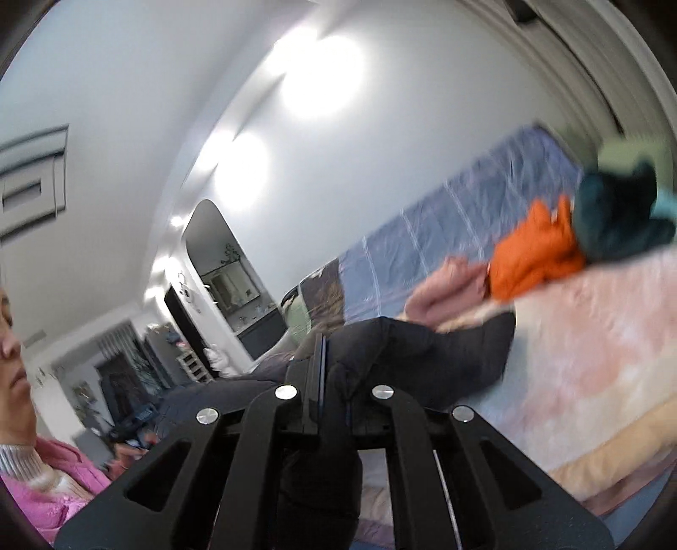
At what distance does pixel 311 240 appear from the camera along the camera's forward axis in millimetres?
1956

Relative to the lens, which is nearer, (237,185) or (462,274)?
(462,274)

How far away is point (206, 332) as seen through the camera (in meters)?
3.464

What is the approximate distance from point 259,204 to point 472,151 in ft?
5.552

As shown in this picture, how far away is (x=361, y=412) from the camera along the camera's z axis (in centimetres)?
8.4

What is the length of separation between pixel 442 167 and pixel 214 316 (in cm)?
317.3

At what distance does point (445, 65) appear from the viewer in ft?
3.601

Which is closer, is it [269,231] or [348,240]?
[348,240]

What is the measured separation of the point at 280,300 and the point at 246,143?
1453 mm

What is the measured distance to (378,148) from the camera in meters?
1.497

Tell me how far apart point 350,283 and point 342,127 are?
1052 mm

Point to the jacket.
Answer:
(423, 351)

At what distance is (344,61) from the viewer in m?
1.370

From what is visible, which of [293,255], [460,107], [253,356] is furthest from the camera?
[253,356]

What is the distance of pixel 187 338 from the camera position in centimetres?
358.9

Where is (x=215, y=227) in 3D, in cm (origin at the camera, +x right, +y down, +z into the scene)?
(-180.4, -73.2, 355.7)

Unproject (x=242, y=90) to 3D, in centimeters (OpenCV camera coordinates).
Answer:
(-72.7, -143.2, 153.9)

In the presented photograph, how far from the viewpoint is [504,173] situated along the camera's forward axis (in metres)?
1.018
